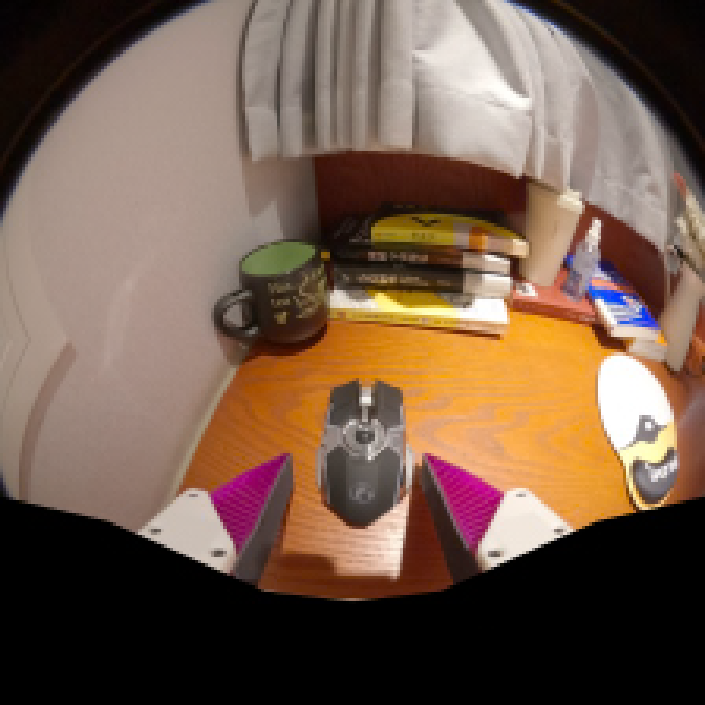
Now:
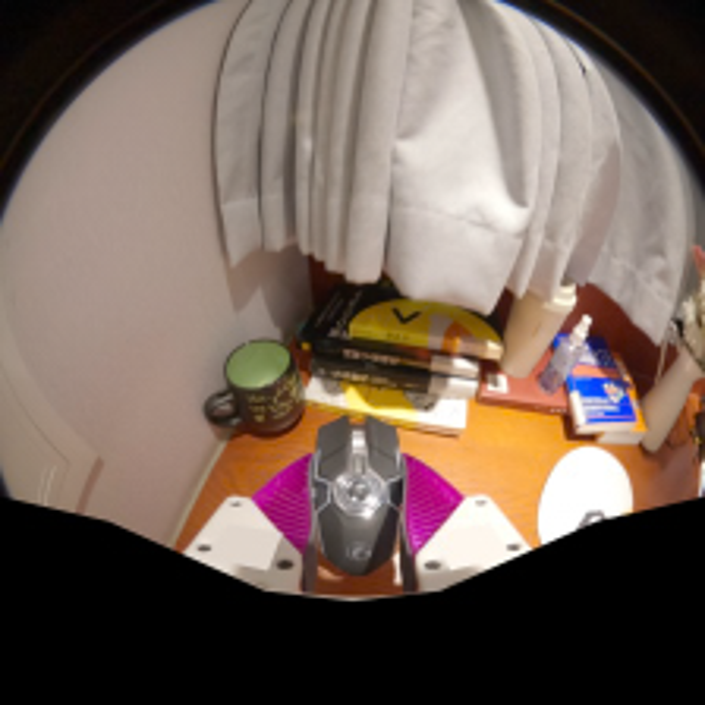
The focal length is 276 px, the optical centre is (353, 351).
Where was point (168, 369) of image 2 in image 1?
[177, 252]
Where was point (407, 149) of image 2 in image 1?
[424, 56]
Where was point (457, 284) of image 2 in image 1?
[487, 146]
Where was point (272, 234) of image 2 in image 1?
[290, 141]
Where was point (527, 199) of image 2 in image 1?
[527, 91]
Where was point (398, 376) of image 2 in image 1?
[429, 274]
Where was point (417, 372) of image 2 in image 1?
[448, 270]
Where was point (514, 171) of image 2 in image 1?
[512, 75]
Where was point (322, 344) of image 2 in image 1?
[344, 250]
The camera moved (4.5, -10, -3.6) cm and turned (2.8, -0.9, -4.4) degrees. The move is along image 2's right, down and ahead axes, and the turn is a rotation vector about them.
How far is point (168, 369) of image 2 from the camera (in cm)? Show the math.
Same point in image 1: (177, 252)
Lens distortion: too large to triangulate
Estimated depth ≈ 22.3 cm
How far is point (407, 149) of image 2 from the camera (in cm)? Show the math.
Same point in image 1: (424, 56)
Lens distortion: too large to triangulate
Estimated depth ≈ 16.1 cm
